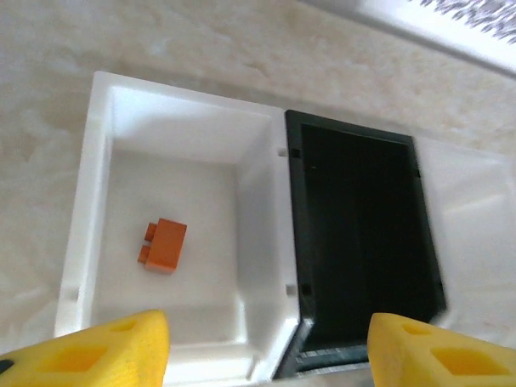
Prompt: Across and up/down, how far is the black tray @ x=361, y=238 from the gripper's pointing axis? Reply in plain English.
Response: You'd move 8.7 cm to the right and 9.3 cm down.

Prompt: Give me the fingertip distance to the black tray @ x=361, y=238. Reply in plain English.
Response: approx 23.7 cm

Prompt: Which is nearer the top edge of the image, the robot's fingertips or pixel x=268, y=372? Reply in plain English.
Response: The robot's fingertips are nearer the top of the image than pixel x=268, y=372.

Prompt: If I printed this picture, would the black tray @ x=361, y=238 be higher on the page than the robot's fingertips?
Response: Yes.

